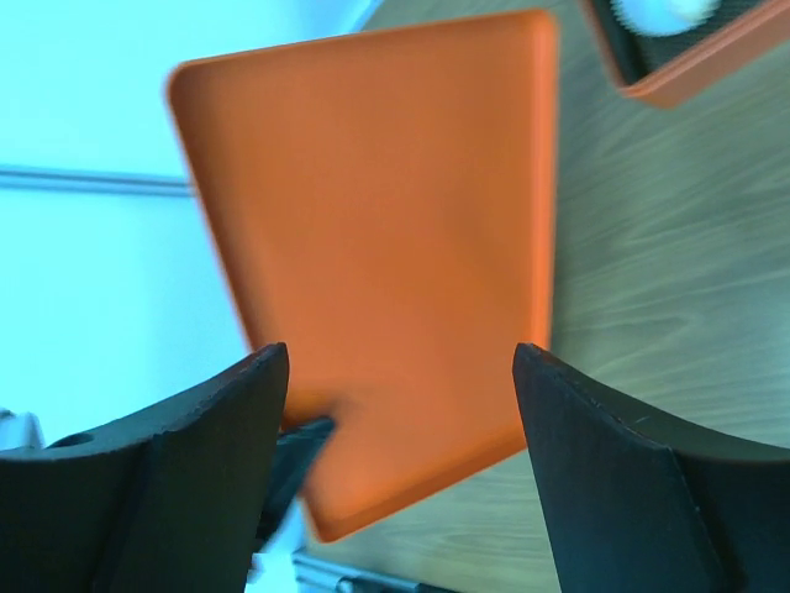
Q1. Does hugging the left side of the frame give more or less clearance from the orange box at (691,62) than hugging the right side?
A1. more

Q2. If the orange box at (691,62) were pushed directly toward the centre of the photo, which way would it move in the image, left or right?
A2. left

